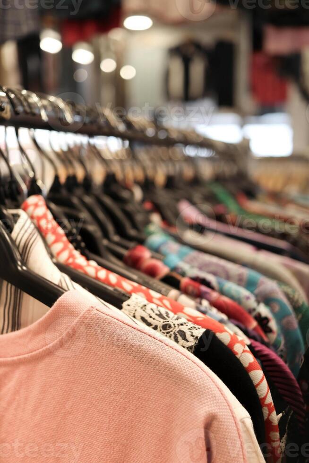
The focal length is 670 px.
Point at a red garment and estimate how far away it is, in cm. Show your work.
Pixel: (190, 287)
Opposite edges: (128, 252), (267, 338)
Span in the image = √((267 − 128)² + (338 − 252)²) = 163 px
Actual span ≈ 23.0 cm
Distance from the camera = focal length × actual span / span in the image = 670 × 23.0 / 163 = 94.5 cm
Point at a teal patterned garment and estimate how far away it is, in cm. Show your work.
Pixel: (238, 278)
Opposite edges: (150, 227), (303, 343)
Span in the image = √((303 − 150)² + (343 − 227)²) = 192 px
Actual span ≈ 29.0 cm
Distance from the camera = focal length × actual span / span in the image = 670 × 29.0 / 192 = 101.2 cm
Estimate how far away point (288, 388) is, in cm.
86.1
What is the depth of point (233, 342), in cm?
81.6
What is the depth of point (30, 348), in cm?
80.1
